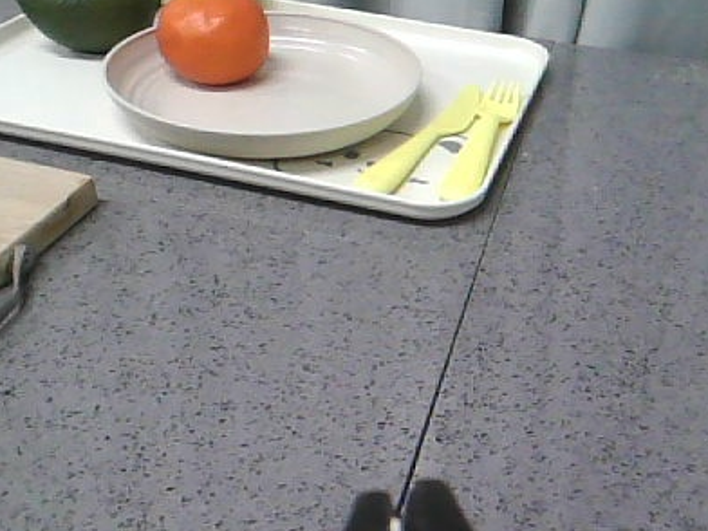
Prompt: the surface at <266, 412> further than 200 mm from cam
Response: Yes.

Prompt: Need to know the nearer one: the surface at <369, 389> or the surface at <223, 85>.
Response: The surface at <369, 389>.

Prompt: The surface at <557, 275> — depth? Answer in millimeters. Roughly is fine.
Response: 440 mm.

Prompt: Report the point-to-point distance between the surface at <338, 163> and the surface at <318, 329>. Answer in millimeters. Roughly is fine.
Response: 153 mm.

